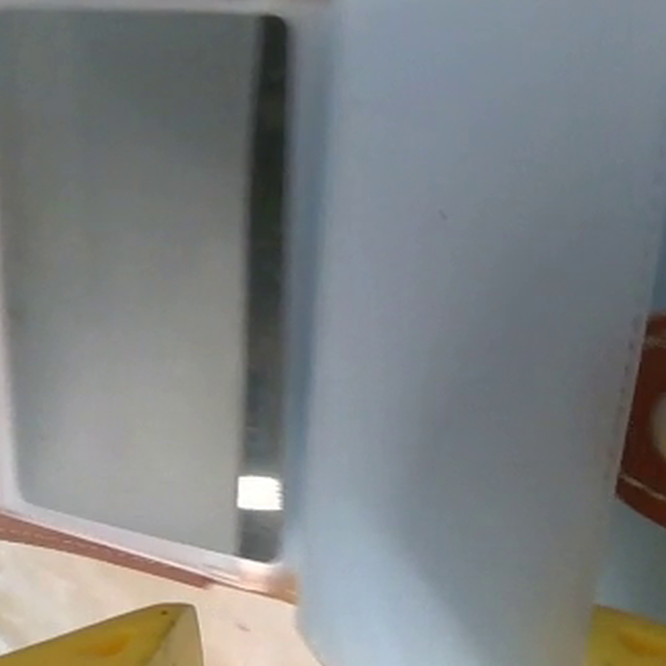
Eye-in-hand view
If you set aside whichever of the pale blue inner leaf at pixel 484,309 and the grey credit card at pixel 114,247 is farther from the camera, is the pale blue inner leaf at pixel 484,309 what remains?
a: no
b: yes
b
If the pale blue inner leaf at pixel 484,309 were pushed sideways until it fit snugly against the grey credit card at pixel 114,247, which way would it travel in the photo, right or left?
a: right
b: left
b
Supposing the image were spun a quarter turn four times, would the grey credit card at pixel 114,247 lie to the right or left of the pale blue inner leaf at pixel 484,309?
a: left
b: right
a
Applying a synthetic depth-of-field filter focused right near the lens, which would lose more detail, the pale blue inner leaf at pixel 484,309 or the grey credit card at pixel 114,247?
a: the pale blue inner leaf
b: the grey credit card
b
